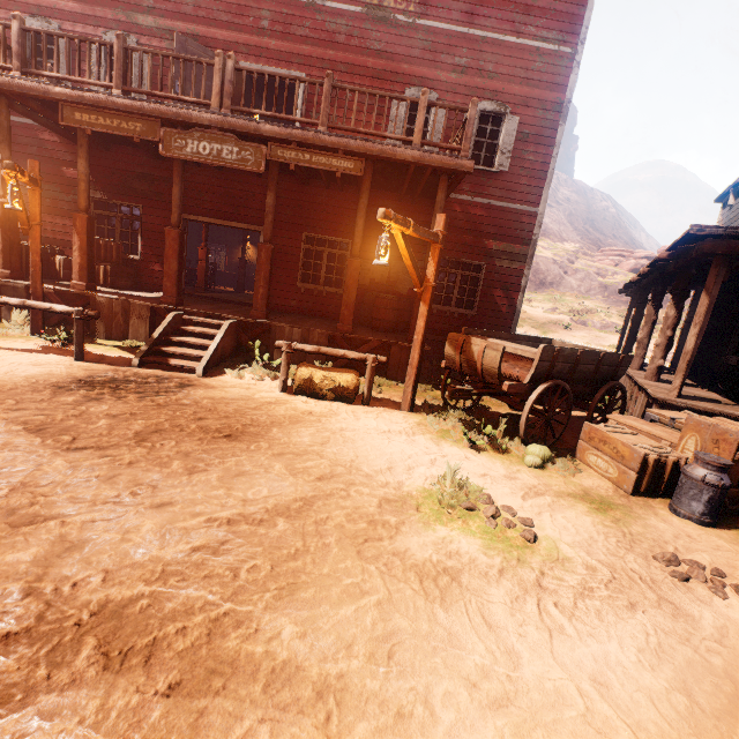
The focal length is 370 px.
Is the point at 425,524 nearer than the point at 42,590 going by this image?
No

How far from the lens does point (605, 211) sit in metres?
70.7

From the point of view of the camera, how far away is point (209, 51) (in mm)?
9180

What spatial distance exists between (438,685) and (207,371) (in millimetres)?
6286

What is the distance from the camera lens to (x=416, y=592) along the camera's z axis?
2572mm

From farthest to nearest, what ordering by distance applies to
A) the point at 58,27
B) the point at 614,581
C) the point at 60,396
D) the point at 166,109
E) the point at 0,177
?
the point at 58,27 → the point at 0,177 → the point at 166,109 → the point at 60,396 → the point at 614,581

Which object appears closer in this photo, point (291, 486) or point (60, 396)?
point (291, 486)

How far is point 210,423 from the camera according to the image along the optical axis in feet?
15.9

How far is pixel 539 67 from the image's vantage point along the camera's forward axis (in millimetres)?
9883

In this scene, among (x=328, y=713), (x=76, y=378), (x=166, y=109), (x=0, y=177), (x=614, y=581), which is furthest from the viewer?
(x=0, y=177)

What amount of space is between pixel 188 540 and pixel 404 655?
1.69m

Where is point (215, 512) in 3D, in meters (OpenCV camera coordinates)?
(-1.29, 1.19, 3.09)

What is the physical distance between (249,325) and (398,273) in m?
4.70

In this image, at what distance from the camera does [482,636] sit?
7.60 ft

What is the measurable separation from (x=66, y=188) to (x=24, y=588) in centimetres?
1230

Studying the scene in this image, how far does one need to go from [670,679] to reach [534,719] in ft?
3.43

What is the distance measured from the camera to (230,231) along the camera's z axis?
2195 centimetres

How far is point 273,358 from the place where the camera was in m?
8.47

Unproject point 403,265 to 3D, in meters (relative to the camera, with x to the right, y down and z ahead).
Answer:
(1.00, -3.08, 10.88)

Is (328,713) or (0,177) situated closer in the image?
(328,713)

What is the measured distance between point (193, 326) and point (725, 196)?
17646 mm

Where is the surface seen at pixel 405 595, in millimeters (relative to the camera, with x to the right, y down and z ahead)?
(250, 1549, 2535)

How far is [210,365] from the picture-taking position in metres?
7.09
